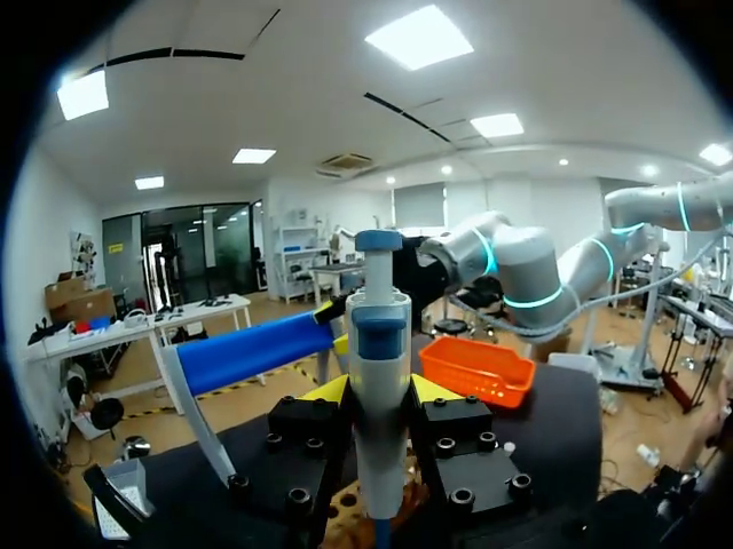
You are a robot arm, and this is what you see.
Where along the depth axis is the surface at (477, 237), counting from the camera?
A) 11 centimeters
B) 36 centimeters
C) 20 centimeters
B
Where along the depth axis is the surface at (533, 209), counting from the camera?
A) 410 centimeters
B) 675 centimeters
A
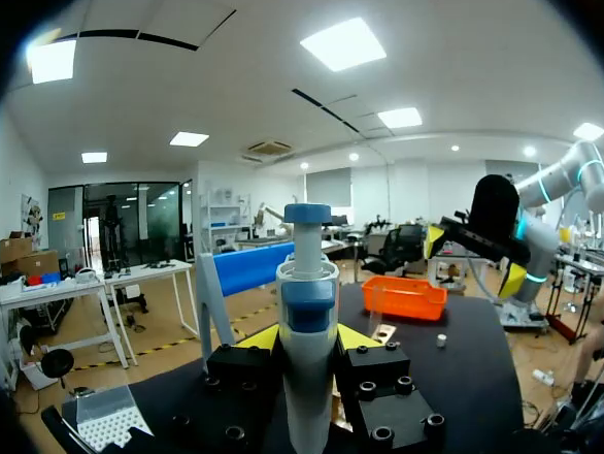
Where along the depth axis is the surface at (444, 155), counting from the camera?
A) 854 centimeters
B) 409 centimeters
B
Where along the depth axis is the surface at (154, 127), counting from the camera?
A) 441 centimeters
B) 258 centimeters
B
